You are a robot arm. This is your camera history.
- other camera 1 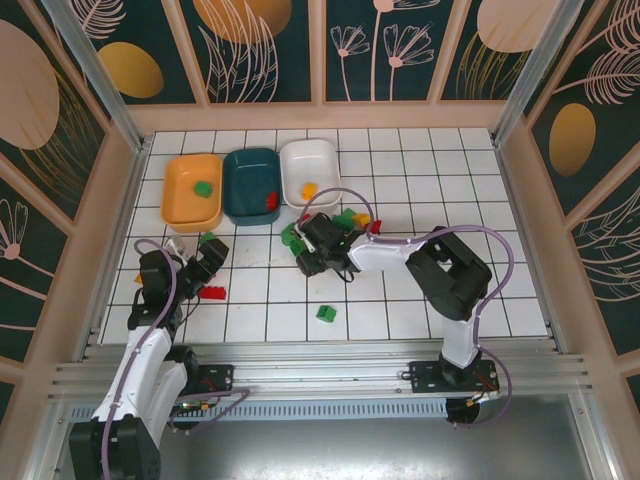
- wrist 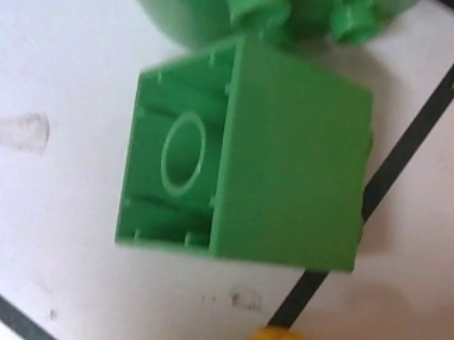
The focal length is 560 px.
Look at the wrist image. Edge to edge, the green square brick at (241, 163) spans 4.1 centimeters.
